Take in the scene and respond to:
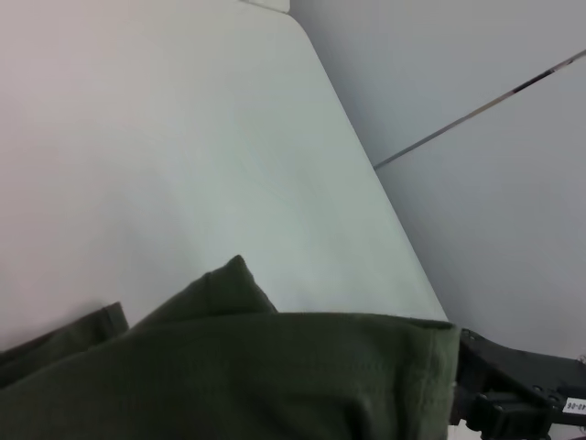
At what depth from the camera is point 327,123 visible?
60.8cm

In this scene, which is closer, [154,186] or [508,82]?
[154,186]

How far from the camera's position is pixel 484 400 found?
0.275 m

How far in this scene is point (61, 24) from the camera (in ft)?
1.176

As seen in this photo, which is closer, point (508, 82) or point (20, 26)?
point (20, 26)

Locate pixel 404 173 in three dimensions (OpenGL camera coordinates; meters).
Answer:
(0.144, 0.062, -0.683)

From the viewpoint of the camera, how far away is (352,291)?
501mm

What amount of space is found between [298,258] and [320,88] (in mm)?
254

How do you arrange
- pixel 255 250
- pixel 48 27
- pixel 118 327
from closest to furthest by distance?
pixel 118 327, pixel 48 27, pixel 255 250

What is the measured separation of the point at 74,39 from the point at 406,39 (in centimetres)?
40.6

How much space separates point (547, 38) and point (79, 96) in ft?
1.538

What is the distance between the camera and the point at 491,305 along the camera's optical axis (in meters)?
0.655

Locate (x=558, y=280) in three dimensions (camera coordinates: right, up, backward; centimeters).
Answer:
(29.9, -6.2, -61.8)

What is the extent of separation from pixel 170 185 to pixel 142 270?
0.073m

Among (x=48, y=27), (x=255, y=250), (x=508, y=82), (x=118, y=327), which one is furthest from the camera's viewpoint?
(x=508, y=82)

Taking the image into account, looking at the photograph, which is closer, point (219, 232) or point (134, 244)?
point (134, 244)

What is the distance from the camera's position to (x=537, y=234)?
620 millimetres

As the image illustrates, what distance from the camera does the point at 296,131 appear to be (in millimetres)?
545

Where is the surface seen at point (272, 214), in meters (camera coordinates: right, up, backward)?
(-0.012, 0.009, -0.453)

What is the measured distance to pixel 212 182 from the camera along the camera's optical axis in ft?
1.343

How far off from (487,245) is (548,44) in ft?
0.734

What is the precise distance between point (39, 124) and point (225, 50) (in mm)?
233

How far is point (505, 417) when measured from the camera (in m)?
0.266
